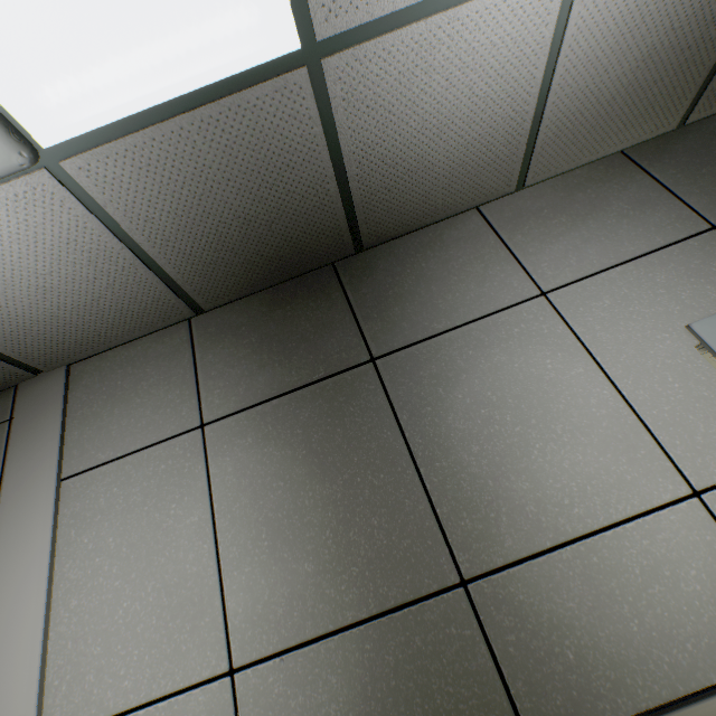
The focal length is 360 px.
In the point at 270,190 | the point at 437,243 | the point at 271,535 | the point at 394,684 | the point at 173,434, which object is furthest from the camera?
the point at 437,243

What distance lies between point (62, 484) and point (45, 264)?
3.53ft

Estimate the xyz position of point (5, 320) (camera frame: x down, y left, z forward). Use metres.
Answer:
(-0.18, 1.71, 1.73)

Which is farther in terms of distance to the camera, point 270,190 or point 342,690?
point 270,190

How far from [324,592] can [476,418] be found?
0.93 meters

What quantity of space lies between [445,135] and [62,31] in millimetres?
1412

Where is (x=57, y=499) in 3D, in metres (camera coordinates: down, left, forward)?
(0.69, 1.47, 1.75)

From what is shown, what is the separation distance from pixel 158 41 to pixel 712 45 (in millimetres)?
2447

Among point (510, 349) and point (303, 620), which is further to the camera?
point (510, 349)

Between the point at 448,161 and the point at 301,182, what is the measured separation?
75 cm

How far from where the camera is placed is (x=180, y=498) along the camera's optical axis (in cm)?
166

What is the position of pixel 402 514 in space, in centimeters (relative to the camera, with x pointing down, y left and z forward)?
(64, -18, 146)

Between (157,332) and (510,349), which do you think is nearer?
(510,349)

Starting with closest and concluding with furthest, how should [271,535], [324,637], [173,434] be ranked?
[324,637]
[271,535]
[173,434]

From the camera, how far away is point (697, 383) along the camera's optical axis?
149cm

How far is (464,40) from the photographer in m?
1.36

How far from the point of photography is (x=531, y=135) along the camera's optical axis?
6.01ft

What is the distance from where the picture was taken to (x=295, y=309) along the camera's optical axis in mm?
2027

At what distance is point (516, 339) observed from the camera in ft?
5.62

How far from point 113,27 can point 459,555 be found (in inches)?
81.2

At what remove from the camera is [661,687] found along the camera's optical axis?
1.11 metres

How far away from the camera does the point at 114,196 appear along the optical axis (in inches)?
56.1

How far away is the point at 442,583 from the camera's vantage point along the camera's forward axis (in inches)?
52.5
